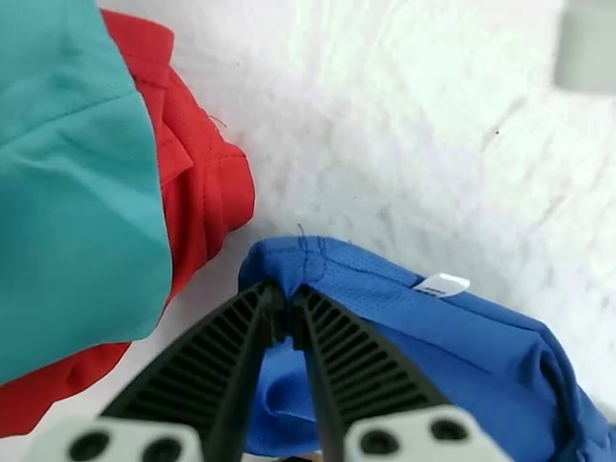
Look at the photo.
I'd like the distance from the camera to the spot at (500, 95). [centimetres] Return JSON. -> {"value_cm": 17.6}
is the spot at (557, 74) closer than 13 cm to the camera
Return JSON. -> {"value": false}
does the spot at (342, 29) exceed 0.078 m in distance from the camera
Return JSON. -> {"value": true}
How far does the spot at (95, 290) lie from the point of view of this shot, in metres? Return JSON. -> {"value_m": 0.146}
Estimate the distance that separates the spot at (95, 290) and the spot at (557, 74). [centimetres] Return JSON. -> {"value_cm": 19.1}
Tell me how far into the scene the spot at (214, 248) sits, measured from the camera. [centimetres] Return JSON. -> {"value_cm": 18.3}
